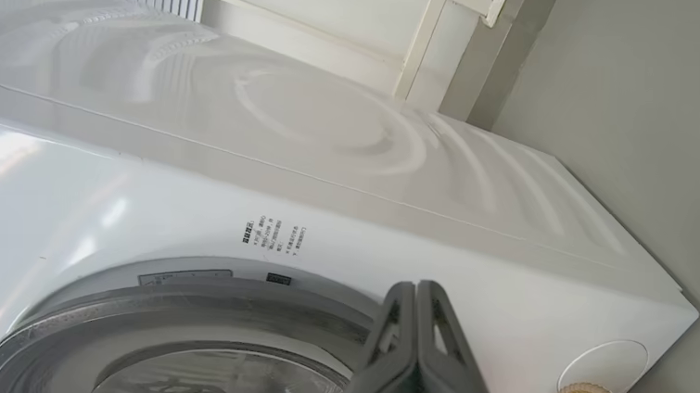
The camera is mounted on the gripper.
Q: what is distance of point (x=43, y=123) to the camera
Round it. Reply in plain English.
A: The image puts point (x=43, y=123) at a depth of 35 cm.
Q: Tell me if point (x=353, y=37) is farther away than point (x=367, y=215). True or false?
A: True
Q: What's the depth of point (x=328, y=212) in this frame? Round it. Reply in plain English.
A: The camera sees point (x=328, y=212) at a depth of 38 cm.
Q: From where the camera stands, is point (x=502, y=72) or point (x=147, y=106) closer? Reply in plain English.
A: Of point (x=502, y=72) and point (x=147, y=106), nearest the camera position is point (x=147, y=106).
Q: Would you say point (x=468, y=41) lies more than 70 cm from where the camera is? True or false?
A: True
